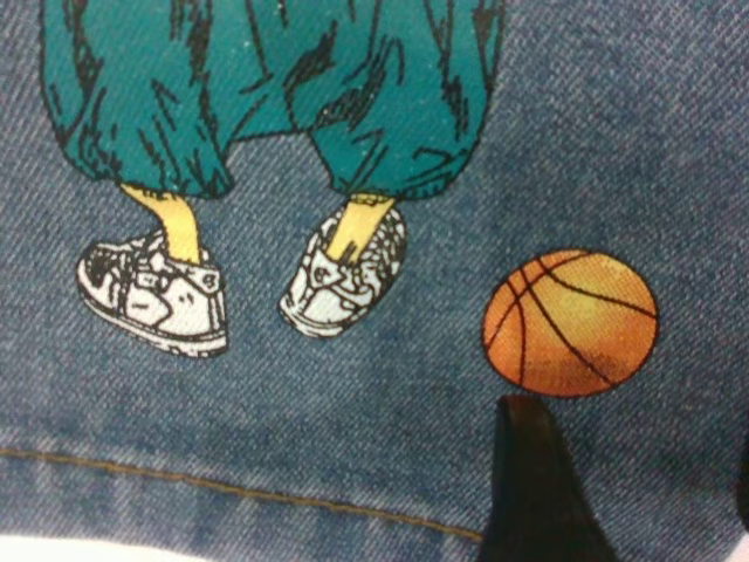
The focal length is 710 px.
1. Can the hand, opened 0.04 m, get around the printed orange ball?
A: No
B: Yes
B
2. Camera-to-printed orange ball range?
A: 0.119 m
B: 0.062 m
A
